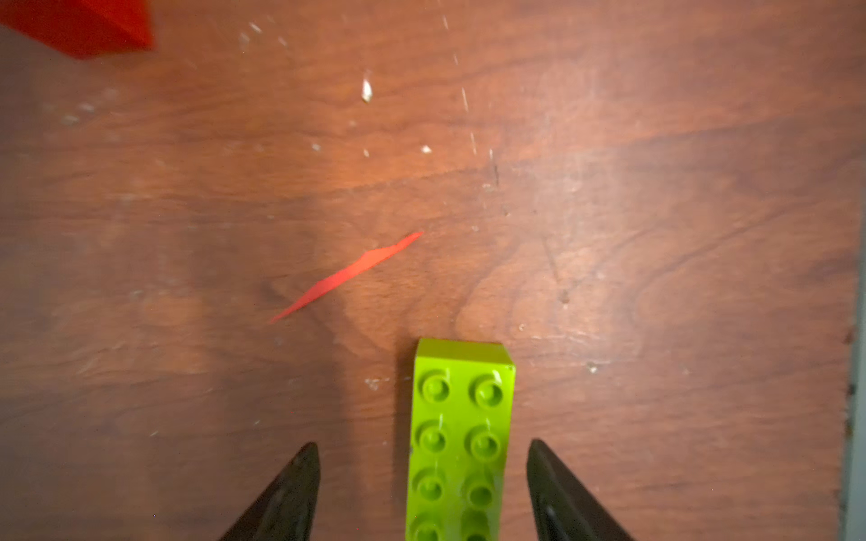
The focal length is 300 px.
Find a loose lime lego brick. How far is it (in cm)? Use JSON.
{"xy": [462, 440], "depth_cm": 9.5}
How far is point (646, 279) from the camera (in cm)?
10.9
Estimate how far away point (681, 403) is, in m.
0.115
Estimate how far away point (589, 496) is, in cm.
7.1
